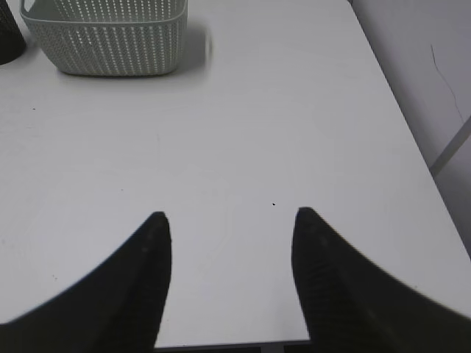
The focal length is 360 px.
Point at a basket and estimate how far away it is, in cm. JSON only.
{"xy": [111, 37], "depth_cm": 44.1}
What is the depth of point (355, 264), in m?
0.085
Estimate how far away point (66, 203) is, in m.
0.377
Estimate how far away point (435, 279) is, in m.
0.340
